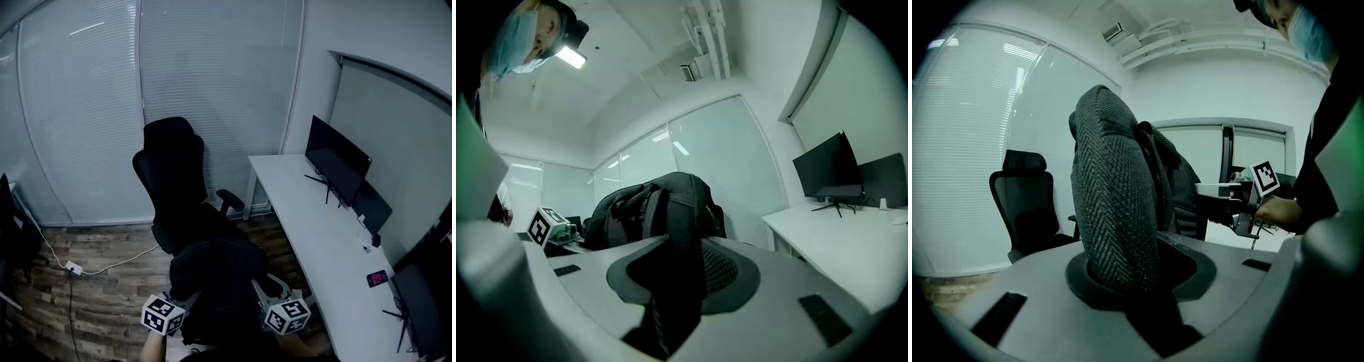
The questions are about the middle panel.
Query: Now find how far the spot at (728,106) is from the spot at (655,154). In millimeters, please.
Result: Roughly 1391 mm
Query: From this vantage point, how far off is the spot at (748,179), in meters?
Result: Roughly 1.157 m
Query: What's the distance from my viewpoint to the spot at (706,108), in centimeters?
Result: Roughly 146.9 cm
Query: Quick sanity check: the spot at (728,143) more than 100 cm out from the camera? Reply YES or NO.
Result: YES
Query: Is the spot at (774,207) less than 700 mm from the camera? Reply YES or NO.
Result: NO
